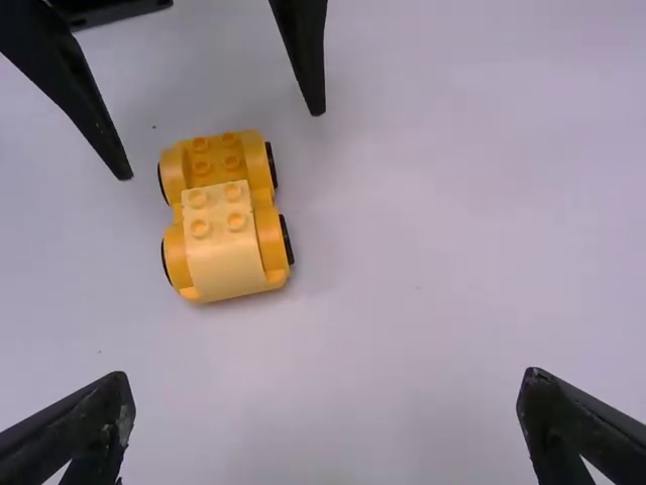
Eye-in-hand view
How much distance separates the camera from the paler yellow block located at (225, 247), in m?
About 0.175 metres.
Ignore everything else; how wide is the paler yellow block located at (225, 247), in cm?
About 5.0 centimetres.
